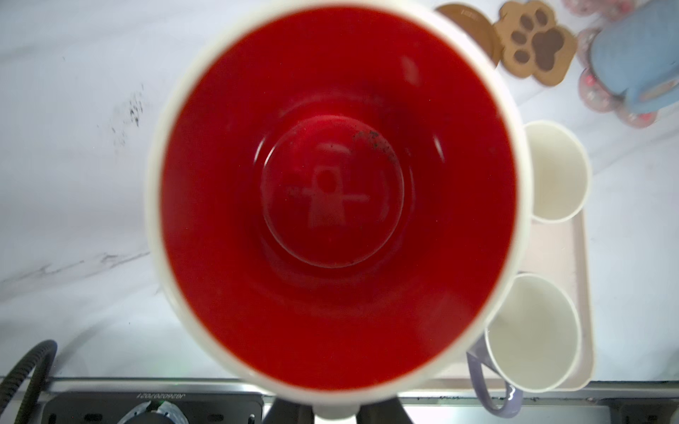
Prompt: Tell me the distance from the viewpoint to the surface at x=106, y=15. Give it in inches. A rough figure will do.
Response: 11 in

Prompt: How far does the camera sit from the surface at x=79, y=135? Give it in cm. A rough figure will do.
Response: 26 cm

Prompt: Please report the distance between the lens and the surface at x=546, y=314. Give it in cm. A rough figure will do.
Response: 22 cm

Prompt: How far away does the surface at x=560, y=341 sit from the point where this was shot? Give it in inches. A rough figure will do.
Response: 8 in

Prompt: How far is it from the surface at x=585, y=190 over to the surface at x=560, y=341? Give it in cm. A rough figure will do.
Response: 12 cm

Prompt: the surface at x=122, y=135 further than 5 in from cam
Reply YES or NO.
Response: YES

